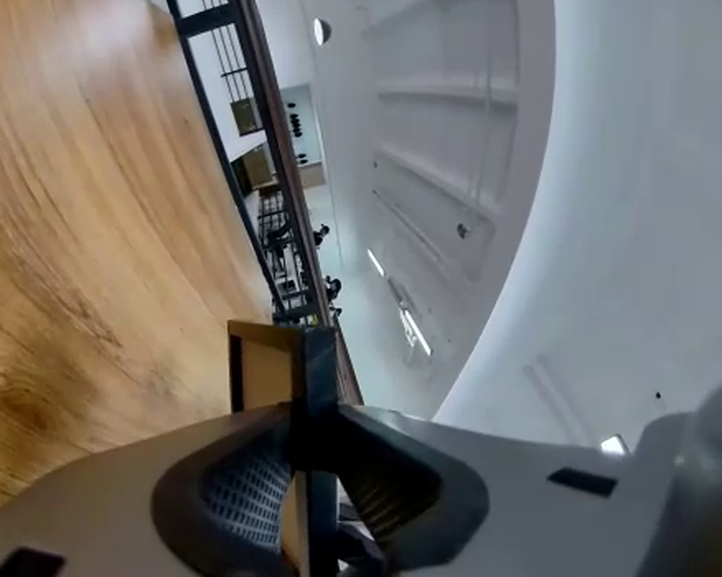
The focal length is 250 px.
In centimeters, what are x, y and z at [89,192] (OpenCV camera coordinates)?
(-24.2, -9.2, 13.5)

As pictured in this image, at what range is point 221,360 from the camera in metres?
0.371

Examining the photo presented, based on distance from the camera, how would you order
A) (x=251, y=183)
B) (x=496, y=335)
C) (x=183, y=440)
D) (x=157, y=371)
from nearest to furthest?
(x=183, y=440) < (x=157, y=371) < (x=496, y=335) < (x=251, y=183)

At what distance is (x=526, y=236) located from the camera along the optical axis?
4.556ft

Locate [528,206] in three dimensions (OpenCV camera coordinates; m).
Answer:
(0.938, -0.439, 1.265)

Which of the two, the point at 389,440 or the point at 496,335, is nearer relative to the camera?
the point at 389,440

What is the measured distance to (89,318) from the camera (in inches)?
4.93

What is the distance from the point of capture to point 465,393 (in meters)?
3.089

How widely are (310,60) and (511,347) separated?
6105 millimetres

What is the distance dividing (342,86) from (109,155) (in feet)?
19.307

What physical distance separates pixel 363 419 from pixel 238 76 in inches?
241.89

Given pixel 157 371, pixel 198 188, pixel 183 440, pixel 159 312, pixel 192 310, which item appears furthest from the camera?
pixel 198 188

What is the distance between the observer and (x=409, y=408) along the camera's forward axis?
16.837ft

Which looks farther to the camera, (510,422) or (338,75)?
(338,75)

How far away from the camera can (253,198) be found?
5128mm

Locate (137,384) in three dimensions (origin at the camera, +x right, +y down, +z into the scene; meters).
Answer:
(-0.202, 0.093, 0.164)

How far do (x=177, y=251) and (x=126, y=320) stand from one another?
0.159 m

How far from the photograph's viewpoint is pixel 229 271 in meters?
0.523

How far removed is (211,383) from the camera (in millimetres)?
313

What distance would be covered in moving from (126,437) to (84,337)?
0.299 ft

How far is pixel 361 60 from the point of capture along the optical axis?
3.980 meters

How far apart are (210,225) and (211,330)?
0.775 feet

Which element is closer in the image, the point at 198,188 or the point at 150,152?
the point at 150,152
